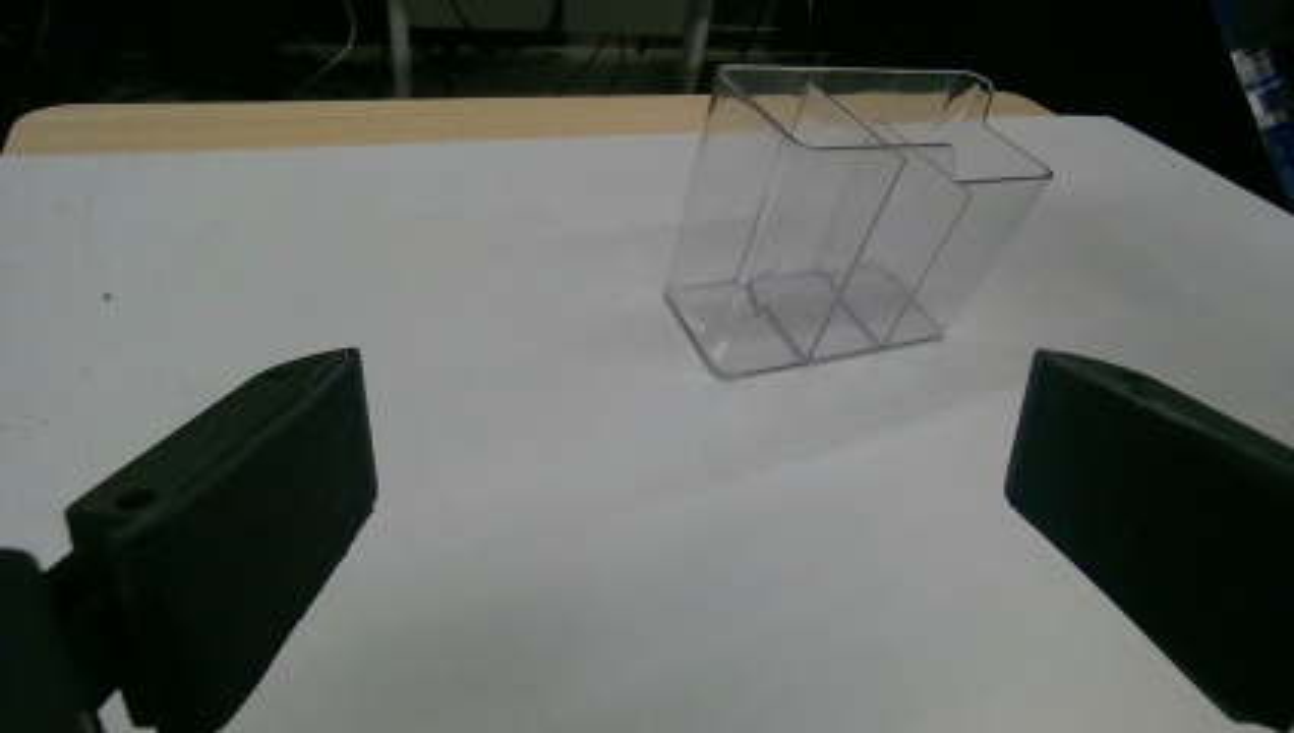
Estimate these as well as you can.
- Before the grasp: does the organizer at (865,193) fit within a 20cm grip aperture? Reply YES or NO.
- YES
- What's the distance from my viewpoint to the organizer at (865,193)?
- Approximately 21.8cm.
